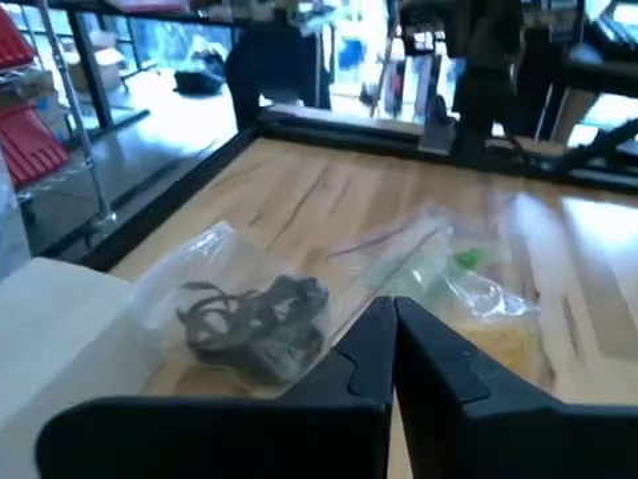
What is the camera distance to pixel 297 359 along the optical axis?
33.0 cm

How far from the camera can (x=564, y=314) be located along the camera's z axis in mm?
407

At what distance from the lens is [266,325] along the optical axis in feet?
1.10

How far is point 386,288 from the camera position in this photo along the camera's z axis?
1.460 feet

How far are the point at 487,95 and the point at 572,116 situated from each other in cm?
63.8

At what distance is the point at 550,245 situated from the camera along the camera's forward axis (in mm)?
500

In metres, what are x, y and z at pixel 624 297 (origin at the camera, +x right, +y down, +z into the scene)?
(0.323, 0.061, 0.426)

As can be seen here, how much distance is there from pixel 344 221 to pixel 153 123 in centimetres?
319.8

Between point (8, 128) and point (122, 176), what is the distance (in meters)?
1.02

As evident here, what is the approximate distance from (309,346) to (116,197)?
7.830ft

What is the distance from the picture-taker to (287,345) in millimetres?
331

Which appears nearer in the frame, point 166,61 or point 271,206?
point 271,206

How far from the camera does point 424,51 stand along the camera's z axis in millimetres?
466

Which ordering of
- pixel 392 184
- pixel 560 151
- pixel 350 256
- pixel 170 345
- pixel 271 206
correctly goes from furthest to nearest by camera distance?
pixel 560 151, pixel 392 184, pixel 271 206, pixel 350 256, pixel 170 345

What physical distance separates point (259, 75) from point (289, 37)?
0.26 metres

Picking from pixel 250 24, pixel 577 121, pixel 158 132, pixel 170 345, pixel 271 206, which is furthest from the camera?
pixel 158 132

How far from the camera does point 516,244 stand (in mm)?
503

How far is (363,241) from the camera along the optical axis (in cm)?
51.1

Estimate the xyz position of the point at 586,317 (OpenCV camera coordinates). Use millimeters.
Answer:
(267, 77, 405)

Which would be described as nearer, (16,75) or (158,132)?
(16,75)

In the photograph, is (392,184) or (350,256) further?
(392,184)

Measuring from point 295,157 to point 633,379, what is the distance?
1.740ft

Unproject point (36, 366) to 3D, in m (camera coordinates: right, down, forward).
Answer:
(-0.171, 0.077, 0.274)
